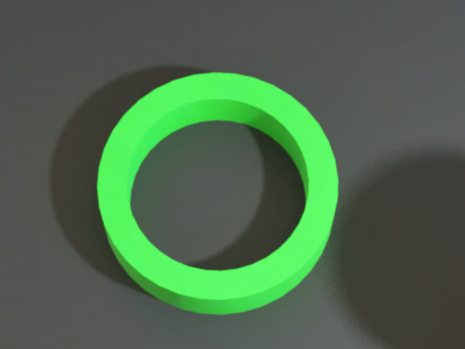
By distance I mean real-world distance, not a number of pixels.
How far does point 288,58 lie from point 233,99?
46mm

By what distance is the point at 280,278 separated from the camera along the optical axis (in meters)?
0.60

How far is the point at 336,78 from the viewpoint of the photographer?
2.142 ft

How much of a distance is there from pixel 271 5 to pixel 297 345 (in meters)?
0.16

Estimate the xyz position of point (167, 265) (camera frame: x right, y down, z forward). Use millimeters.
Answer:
(-26, 37, 598)

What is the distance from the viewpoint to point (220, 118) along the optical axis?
0.64 meters

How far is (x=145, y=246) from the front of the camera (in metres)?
0.60

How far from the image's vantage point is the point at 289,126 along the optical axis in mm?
619

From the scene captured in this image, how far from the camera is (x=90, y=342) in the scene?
61.1 centimetres

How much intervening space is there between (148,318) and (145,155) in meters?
0.07

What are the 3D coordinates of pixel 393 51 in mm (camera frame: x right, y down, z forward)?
(72, -55, 657)

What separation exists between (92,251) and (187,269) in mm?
50

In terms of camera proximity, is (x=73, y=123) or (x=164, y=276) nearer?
(x=164, y=276)

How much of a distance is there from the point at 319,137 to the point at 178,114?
0.202 feet

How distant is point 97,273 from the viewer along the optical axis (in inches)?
24.47

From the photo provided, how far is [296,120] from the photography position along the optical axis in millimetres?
620

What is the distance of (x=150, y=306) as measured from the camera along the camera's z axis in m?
0.62

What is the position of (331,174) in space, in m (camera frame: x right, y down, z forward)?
(0.041, 0.000, 0.612)

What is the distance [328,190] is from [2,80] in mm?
156

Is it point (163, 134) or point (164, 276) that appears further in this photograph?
point (163, 134)

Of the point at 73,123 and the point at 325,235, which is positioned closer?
the point at 325,235
